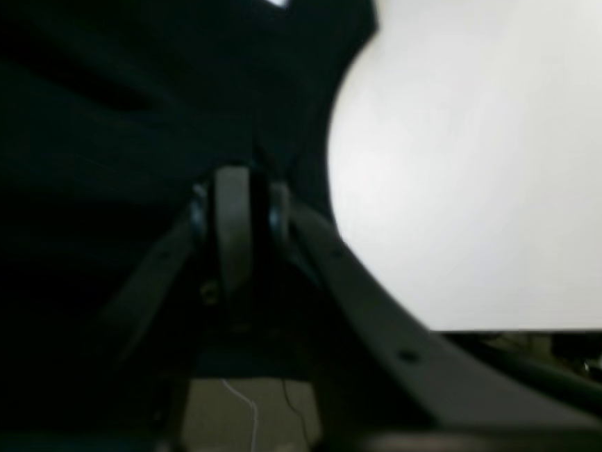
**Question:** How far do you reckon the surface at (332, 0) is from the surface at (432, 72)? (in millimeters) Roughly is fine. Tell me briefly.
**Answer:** I'd say 69 mm.

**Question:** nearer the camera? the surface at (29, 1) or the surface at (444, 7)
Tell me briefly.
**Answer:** It looks like the surface at (29, 1) is nearer.

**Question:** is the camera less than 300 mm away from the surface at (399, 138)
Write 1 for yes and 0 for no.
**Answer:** 1

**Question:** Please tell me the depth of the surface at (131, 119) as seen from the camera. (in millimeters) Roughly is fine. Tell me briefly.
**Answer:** The surface at (131, 119) sits about 146 mm away.

